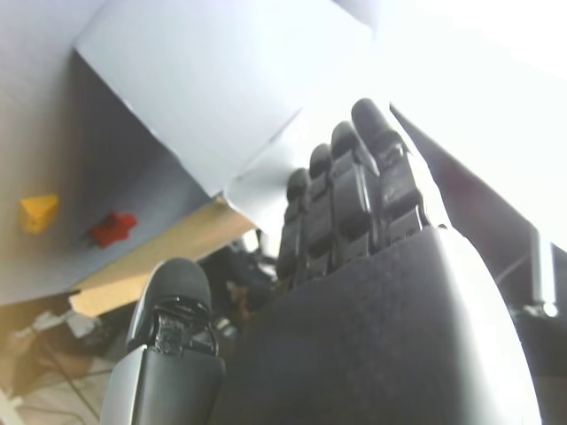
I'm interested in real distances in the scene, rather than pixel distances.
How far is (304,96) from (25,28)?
7.55 inches

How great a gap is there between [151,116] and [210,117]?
43mm

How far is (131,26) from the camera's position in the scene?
0.20 m

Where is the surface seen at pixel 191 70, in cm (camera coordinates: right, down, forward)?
(-7.5, -10.4, 19.5)

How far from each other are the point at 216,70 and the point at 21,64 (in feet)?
0.47

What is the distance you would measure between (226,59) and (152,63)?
0.178ft

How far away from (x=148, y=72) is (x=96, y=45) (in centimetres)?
5.2

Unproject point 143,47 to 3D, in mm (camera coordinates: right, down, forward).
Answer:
(-111, -125, 202)

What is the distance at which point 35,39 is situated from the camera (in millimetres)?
194

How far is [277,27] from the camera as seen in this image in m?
0.19

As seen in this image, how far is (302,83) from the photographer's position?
0.598 feet

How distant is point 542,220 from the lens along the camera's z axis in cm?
43.1

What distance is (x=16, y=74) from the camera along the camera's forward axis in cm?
20.1

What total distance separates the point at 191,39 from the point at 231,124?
6.9 centimetres

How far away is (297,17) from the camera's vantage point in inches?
7.39

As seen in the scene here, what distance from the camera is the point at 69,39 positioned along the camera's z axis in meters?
0.21

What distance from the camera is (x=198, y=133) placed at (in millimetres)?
190

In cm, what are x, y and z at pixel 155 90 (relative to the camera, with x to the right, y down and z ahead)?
(-10.1, -9.3, 19.8)
